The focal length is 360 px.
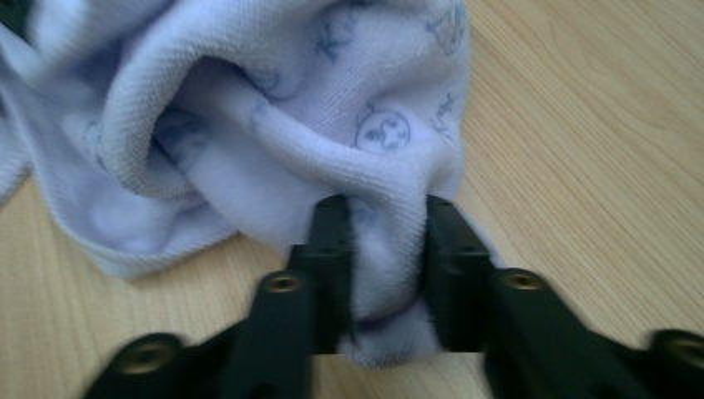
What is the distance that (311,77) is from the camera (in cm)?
10.0

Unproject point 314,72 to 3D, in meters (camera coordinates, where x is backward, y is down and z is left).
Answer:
(-0.100, -0.035, 0.010)

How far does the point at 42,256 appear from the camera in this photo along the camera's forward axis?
0.400 ft

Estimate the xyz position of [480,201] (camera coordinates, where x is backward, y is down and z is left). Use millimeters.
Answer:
(-143, 1, -51)

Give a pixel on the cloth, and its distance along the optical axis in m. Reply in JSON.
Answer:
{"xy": [274, 125], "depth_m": 0.094}

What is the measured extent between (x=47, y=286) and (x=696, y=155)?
0.262m

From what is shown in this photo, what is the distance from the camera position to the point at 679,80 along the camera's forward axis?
180 millimetres

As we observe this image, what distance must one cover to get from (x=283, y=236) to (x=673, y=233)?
153mm

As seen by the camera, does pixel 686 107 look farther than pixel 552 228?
Yes

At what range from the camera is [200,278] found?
0.123 m

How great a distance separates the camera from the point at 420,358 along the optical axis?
10.2cm

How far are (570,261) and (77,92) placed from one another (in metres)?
0.179

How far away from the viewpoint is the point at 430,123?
0.117m

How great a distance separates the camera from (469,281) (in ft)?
0.237

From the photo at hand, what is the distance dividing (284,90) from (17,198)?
10.7 centimetres

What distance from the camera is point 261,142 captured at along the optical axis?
97 millimetres

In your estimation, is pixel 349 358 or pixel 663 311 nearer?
pixel 349 358

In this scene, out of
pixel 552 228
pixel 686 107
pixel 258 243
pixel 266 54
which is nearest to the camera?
pixel 266 54
